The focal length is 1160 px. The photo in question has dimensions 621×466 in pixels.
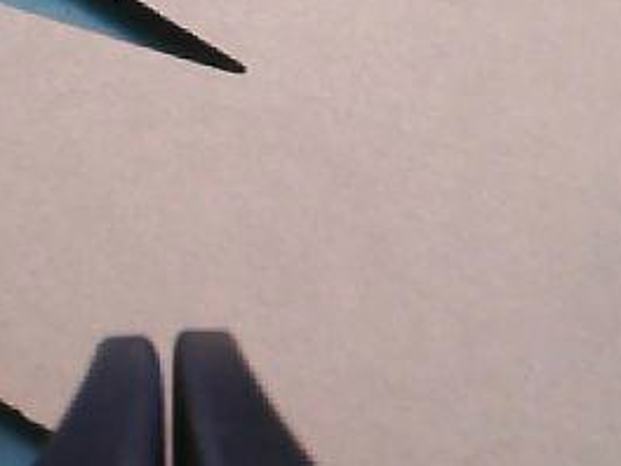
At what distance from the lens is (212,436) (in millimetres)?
95

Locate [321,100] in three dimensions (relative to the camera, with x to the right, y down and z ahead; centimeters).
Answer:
(0.2, -2.9, 25.5)

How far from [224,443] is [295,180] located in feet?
0.506

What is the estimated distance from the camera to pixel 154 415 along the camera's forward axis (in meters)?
0.098

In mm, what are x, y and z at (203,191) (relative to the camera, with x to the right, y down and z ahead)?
(-22, -8, 241)

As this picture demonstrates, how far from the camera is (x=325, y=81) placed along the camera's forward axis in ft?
0.845

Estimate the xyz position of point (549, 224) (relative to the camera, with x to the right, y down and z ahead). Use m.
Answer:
(0.049, -0.002, 0.254)

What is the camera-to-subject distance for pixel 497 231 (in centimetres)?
24.9

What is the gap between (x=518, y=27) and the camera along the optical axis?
0.273 metres

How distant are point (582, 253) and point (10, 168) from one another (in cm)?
12.0

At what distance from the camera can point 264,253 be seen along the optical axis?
239 millimetres

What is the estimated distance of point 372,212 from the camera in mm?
246

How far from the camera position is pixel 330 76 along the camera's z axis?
10.15 inches

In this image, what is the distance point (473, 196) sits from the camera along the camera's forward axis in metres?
0.252

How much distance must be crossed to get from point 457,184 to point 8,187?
0.094m

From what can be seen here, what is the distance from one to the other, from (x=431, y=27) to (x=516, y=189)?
0.043m

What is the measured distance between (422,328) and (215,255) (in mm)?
43

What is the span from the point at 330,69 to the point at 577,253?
64 mm
